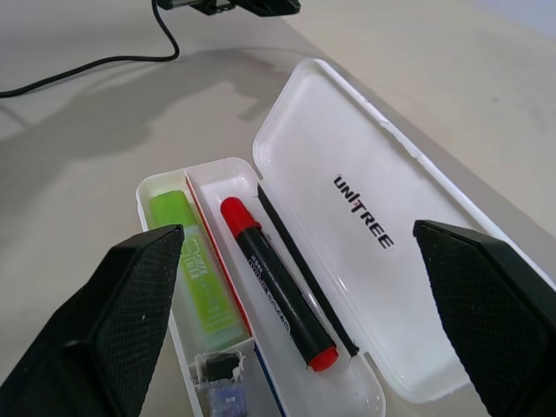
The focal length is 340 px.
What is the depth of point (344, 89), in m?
0.204
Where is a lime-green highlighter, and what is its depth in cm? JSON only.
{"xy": [194, 270], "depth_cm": 20.4}
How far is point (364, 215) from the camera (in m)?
0.193
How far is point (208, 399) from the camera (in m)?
0.157
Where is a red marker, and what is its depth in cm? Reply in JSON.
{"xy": [275, 285], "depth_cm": 20.2}
